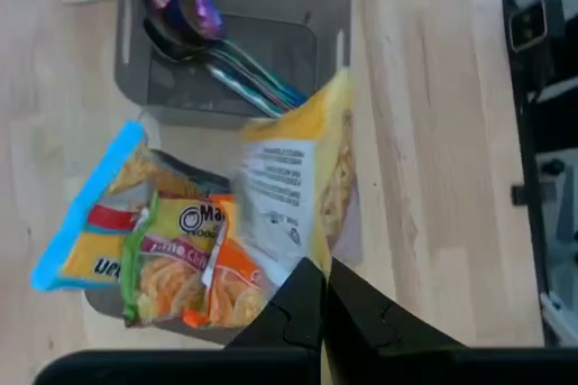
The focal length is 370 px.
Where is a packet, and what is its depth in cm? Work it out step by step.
Pixel: (170, 245)
Edges: (151, 324), (182, 199)
Apparent size = √((182 - 151)² + (324 - 199)²) = 129 px
Physical size ≈ 9.7 cm
Depth = focal length · physical size / apparent size = 370 · 9.7 / 129 = 27.8 cm
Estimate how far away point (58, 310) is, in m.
0.343
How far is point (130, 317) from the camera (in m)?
0.267
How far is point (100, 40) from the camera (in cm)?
35.3
